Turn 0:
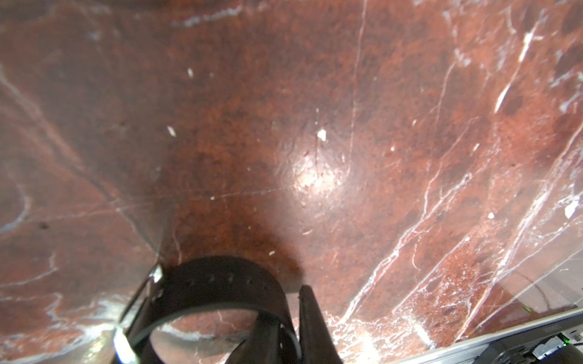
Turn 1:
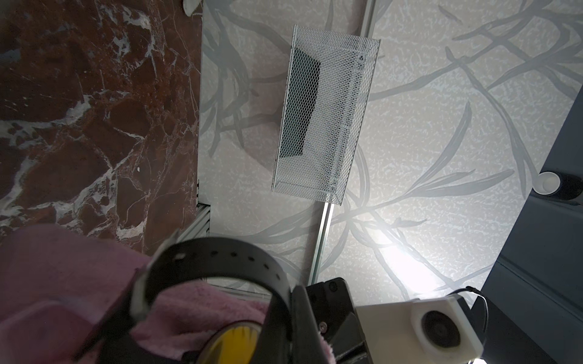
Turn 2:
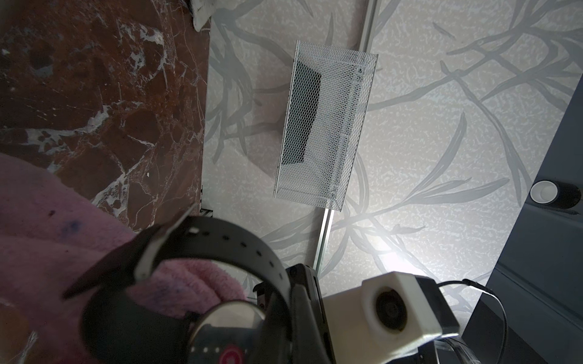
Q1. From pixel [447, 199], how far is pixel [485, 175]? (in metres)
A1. 0.117 m.

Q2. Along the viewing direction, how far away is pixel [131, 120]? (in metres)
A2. 0.285 m.

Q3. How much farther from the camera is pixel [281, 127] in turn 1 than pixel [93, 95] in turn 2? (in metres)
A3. 0.236 m.

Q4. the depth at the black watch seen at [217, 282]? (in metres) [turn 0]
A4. 0.069 m.

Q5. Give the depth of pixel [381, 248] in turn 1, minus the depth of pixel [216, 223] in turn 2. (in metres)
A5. 0.592 m.

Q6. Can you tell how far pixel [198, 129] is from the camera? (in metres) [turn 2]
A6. 0.484 m.

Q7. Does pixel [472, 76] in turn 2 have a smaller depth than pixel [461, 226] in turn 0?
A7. Nope.

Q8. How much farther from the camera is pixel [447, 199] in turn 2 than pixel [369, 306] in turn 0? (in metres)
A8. 0.497 m.

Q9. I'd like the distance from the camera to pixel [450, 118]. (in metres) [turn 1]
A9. 0.556 m.

